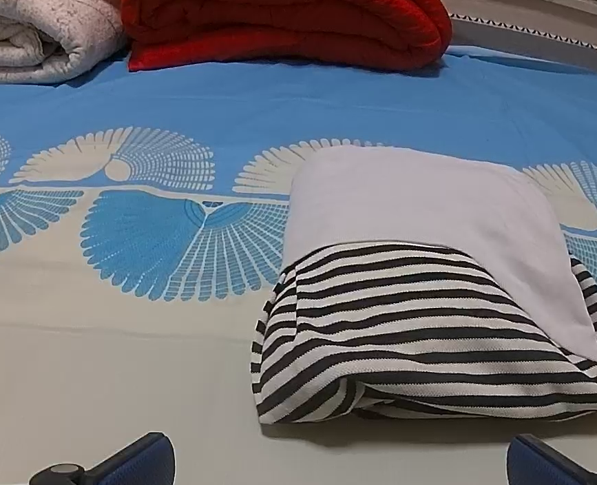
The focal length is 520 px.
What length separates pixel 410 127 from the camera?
707 millimetres

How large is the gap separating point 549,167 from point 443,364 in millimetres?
458

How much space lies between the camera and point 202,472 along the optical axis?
307 mm

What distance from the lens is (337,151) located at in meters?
0.492

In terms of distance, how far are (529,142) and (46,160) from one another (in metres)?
0.680

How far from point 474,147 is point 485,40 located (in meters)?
0.588

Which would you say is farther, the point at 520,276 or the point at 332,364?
the point at 520,276

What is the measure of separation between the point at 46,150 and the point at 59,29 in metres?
0.301

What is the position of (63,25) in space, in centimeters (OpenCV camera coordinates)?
(-42.4, -39.9, 79.3)

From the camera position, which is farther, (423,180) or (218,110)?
(218,110)

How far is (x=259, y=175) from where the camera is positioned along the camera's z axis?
0.592m

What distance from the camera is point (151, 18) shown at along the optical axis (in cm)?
83.6

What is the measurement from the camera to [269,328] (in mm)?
351

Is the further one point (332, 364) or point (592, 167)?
point (592, 167)

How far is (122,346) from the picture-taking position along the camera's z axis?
0.389m

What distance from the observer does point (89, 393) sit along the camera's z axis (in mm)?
352

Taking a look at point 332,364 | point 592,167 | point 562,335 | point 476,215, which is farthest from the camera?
point 592,167

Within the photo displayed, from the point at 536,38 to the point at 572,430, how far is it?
1190 millimetres

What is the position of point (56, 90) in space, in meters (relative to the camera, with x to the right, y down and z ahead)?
(-0.441, -0.287, 0.832)

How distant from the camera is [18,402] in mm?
341

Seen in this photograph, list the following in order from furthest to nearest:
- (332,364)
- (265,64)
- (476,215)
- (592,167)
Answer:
(265,64)
(592,167)
(476,215)
(332,364)

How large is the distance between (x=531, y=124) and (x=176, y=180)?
1.808 ft

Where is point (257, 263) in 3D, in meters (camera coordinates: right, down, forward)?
(-0.037, 0.019, 0.470)
